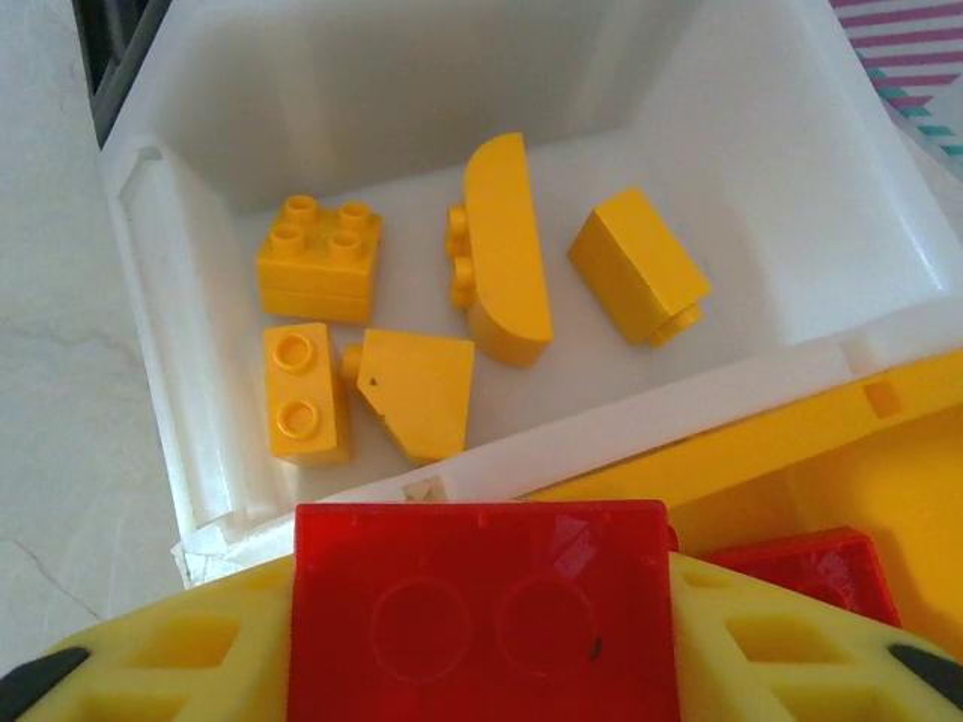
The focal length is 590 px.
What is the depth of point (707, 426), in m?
0.108
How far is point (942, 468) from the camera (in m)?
0.135
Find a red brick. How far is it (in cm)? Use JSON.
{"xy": [482, 587], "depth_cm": 7.4}
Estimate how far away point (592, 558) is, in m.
0.075
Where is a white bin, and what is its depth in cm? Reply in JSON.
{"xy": [166, 288], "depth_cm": 14.3}
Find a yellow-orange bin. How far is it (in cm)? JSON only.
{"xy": [903, 497], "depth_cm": 14.4}
